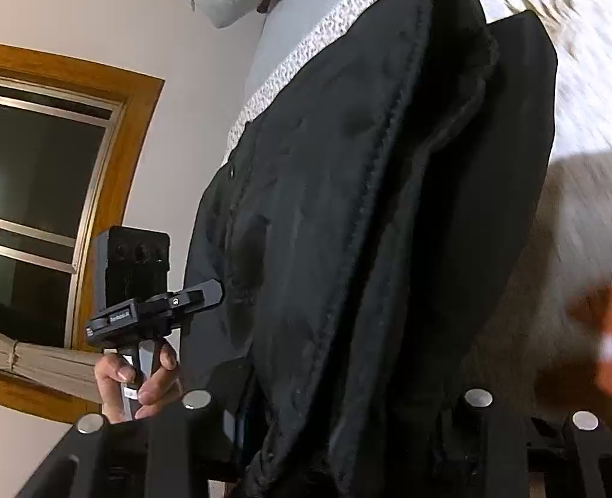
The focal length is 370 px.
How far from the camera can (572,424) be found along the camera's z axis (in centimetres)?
6.4

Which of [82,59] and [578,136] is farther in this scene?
[82,59]

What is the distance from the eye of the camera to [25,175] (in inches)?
55.15

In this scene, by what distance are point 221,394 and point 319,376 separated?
0.097 ft

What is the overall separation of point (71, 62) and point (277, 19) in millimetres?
1241

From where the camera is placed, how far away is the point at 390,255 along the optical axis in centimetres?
7.3

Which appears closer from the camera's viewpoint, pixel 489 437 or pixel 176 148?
pixel 489 437

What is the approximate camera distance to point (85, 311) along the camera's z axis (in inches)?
59.00

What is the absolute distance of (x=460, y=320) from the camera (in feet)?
0.273

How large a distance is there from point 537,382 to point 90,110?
197.8 cm

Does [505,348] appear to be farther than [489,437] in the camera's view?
Yes

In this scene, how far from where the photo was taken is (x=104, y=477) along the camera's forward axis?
0.185 ft

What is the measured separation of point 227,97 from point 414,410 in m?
1.897

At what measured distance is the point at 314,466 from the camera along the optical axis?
74mm

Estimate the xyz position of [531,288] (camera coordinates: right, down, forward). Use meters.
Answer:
(0.102, 0.019, 0.145)

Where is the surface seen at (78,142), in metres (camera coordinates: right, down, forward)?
(-1.127, -0.504, 1.512)

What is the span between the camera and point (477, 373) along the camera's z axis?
0.163m
